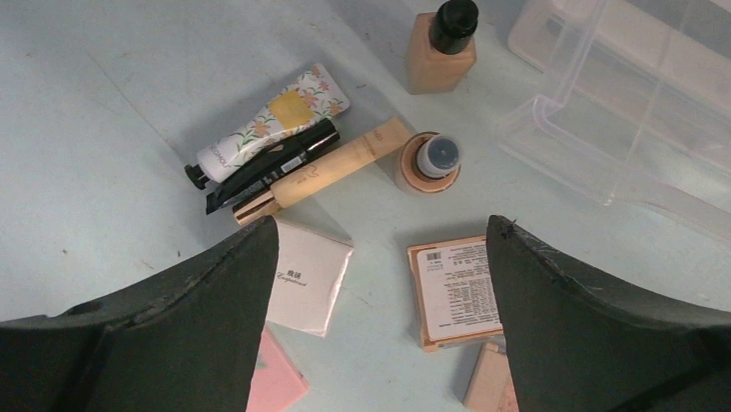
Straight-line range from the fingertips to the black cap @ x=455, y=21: 4.7 inches.
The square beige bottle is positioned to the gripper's right.
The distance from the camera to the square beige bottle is 9.2 inches.
